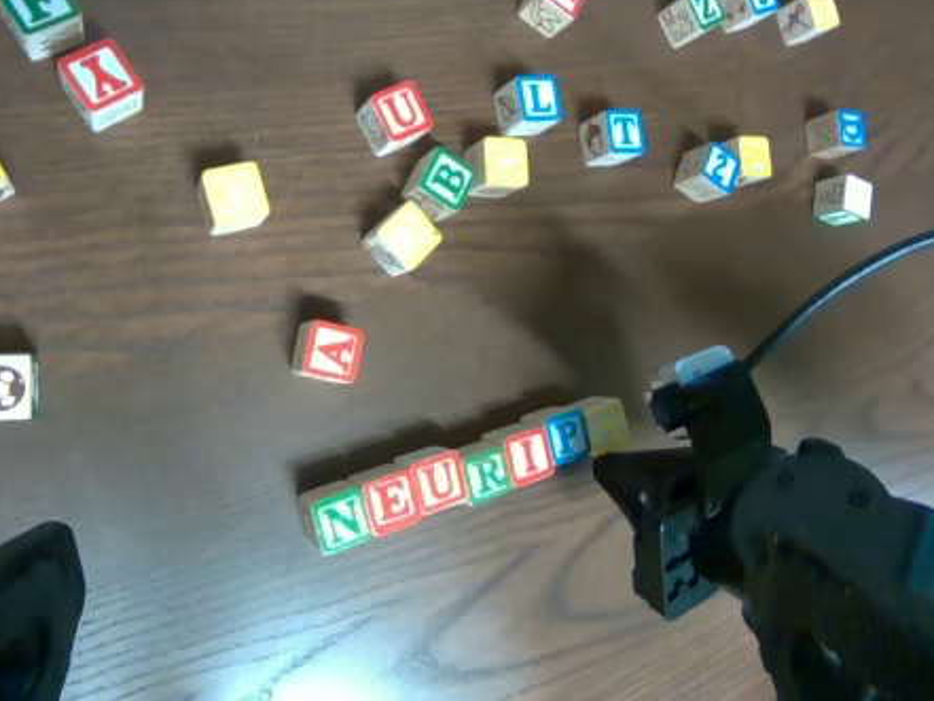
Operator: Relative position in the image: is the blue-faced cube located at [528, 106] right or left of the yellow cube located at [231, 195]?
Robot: Right
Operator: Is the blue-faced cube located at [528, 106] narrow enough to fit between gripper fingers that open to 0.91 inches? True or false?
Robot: False
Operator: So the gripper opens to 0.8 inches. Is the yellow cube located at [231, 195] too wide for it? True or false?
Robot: True
